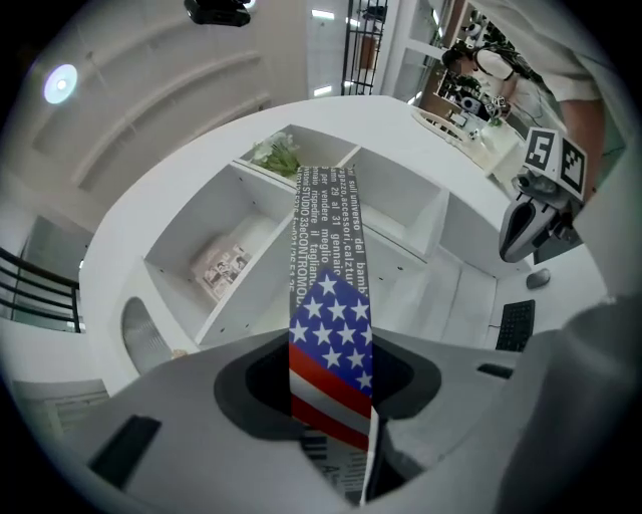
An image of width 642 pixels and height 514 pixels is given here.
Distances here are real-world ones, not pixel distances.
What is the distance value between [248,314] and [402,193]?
2.027ft

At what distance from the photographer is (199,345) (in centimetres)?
21.8

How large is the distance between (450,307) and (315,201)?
0.685 meters

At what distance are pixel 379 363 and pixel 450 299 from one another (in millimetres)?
655

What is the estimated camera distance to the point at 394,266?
35.1cm

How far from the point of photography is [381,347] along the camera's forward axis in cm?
6.7

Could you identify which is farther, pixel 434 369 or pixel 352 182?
pixel 352 182

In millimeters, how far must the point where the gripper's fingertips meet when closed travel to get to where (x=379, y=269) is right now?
340

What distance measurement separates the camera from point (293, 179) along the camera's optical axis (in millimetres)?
474

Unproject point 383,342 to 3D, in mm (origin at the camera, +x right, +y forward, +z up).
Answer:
(33, 72, -48)

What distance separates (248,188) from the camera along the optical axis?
462 mm

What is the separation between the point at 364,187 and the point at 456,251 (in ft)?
1.572

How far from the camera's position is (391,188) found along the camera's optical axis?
0.483 metres

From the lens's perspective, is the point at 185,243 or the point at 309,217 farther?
the point at 185,243

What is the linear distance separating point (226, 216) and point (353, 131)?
2.954 ft

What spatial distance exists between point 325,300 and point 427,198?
52.9cm

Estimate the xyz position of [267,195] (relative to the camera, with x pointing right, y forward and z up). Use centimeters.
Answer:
(-16.8, 42.6, 18.2)

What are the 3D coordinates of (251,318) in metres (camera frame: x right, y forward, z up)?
(-0.211, 0.403, -0.188)

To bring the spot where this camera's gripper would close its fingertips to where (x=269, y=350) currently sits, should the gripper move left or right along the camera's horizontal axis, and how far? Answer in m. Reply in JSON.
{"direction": "left", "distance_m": 0.035}

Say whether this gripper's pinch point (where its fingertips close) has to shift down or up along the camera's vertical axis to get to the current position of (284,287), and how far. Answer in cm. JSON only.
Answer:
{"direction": "down", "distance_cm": 5.6}

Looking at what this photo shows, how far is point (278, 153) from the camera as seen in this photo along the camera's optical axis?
41.9cm

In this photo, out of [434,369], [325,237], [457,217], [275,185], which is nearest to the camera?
[434,369]

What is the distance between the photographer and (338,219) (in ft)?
0.314

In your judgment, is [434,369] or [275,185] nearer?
[434,369]

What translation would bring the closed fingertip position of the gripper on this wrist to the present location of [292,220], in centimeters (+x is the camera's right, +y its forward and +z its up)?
(-7.4, 21.2, 13.0)

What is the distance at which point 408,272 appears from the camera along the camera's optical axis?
0.335 metres

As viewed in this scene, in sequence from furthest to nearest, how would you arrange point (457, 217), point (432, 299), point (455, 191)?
point (455, 191) > point (432, 299) > point (457, 217)
